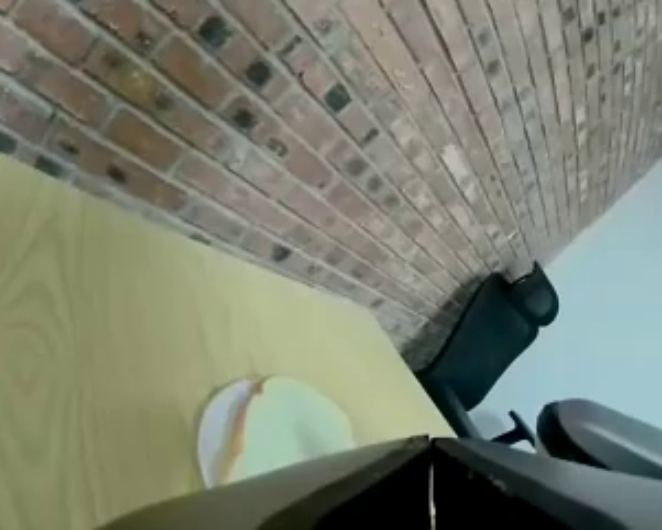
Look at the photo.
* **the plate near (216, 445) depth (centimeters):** 22
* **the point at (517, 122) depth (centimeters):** 70
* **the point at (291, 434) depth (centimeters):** 27
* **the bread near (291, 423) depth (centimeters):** 28
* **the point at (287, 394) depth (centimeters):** 31
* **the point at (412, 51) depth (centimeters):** 51
